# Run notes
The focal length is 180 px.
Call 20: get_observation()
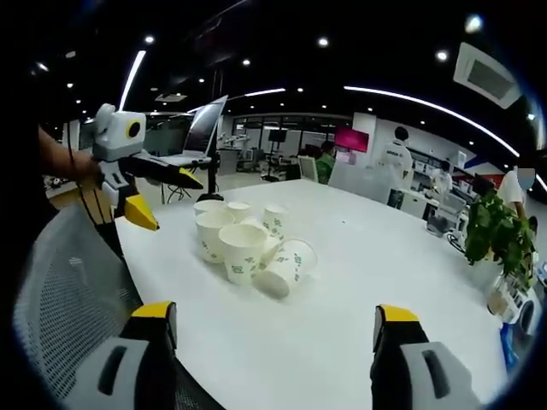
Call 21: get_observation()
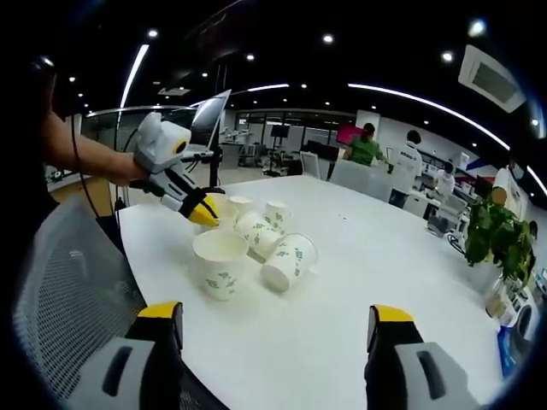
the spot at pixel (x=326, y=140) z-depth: 480.9 cm
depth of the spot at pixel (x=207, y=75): 313.3 cm
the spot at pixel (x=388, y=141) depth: 387.8 cm
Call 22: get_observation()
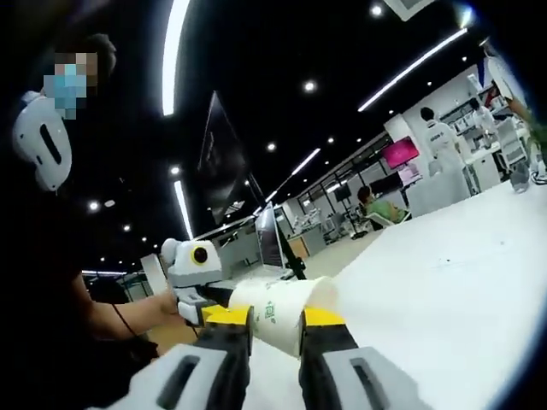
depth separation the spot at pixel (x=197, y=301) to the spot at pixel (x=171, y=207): 363.5 cm
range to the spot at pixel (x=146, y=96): 116.2 cm
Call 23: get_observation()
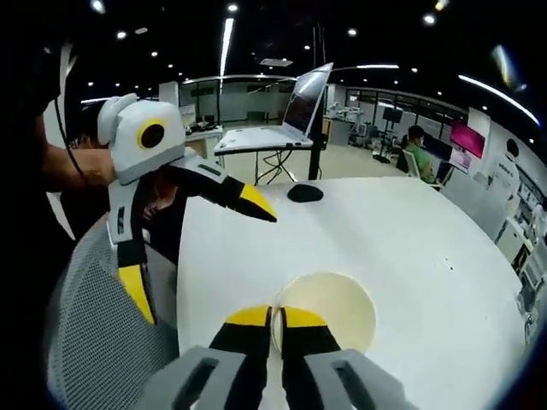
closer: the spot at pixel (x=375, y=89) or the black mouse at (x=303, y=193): the black mouse at (x=303, y=193)
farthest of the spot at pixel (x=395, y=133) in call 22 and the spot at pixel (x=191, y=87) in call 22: the spot at pixel (x=395, y=133) in call 22
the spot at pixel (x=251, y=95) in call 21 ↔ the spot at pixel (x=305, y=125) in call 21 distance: 197.2 cm
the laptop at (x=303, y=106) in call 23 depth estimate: 47.3 cm
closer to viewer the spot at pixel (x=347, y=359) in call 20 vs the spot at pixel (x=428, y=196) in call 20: the spot at pixel (x=347, y=359) in call 20
